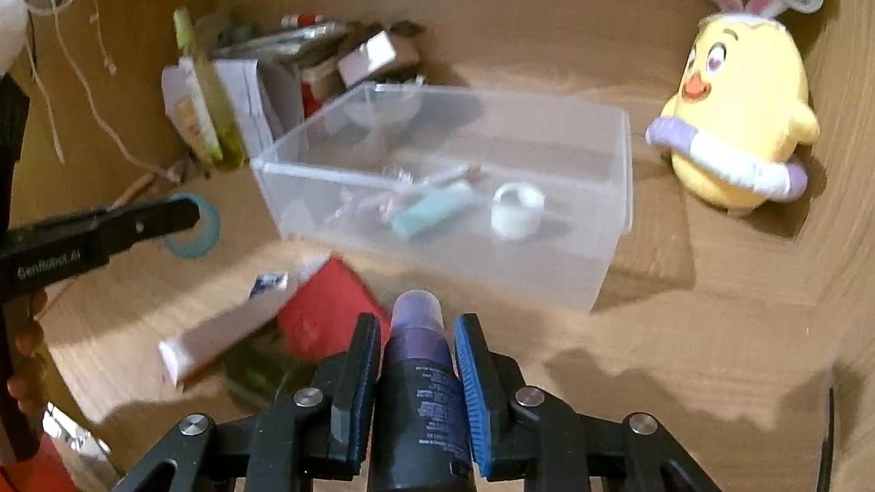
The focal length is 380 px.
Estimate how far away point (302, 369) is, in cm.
16.6
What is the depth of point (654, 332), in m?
0.192
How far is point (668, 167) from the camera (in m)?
0.320
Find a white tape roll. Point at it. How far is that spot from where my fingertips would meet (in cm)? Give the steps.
Where the fingertips would meet: pixel (416, 337), depth ≈ 12.9 cm
White tape roll: pixel (513, 220), depth ≈ 19.3 cm
Ahead = object depth - fingertip depth = 19.3 - 12.9 = 6.4 cm
Right of the fingertips ≈ 5.1 cm
Down from the fingertips ≈ -4.3 cm
Straight-line distance = √(ahead² + right² + down²) = √(6.4² + 5.1² + (-4.3)²) = 9.2 cm
